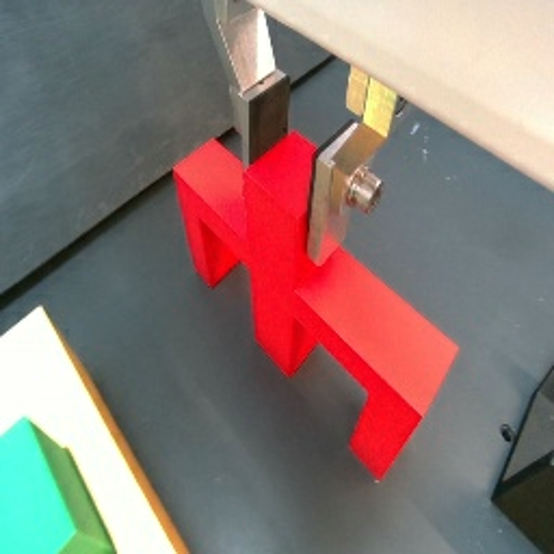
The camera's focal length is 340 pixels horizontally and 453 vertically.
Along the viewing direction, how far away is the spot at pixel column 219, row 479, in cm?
17.6 cm
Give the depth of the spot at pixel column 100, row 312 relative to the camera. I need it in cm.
22.7 cm
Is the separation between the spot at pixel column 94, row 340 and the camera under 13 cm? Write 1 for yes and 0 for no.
0
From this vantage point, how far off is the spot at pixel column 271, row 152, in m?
0.145 m
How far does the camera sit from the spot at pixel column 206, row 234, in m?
0.208 m
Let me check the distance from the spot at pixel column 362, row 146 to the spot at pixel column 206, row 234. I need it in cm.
11.9 cm
